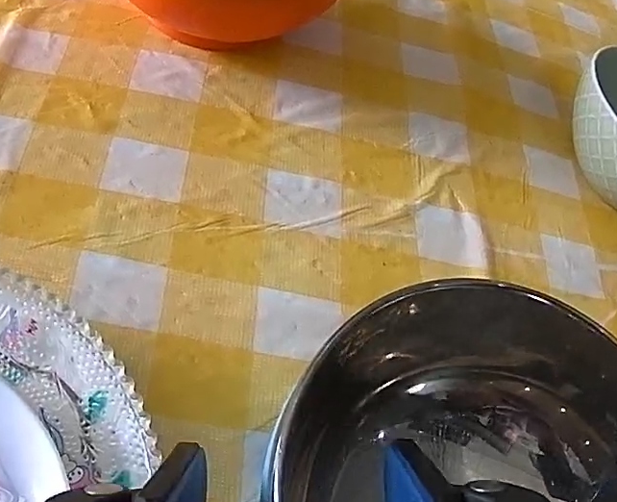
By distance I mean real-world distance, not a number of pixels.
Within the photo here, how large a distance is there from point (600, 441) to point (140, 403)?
0.133 meters

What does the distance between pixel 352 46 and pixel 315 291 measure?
0.487 ft

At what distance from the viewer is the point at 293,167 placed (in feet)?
0.942

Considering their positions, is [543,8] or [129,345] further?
[543,8]

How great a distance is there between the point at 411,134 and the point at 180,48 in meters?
0.111

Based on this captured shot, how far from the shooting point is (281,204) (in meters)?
0.274

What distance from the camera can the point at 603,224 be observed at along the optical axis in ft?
1.078

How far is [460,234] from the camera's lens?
0.293 m

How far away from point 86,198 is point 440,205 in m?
0.145

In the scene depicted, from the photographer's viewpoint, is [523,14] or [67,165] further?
[523,14]

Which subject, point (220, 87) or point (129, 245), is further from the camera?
point (220, 87)

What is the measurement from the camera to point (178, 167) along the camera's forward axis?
0.269 meters

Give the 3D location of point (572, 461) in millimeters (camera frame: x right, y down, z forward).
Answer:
(79, 62, 198)

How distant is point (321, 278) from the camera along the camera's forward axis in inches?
10.20

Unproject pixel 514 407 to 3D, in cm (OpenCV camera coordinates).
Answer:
(6.1, 4.6, 20.4)

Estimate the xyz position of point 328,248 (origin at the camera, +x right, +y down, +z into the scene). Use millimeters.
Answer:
(7, -1, 268)

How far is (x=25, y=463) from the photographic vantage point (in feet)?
0.557

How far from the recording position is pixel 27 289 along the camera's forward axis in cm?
19.8

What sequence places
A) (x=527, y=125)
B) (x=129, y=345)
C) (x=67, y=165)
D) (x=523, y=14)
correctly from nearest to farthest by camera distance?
1. (x=129, y=345)
2. (x=67, y=165)
3. (x=527, y=125)
4. (x=523, y=14)

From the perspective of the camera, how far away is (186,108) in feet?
0.949

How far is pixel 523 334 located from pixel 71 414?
0.131m

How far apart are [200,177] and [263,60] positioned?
8.1 centimetres

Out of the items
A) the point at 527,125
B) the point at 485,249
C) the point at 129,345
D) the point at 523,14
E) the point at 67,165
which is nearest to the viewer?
the point at 129,345
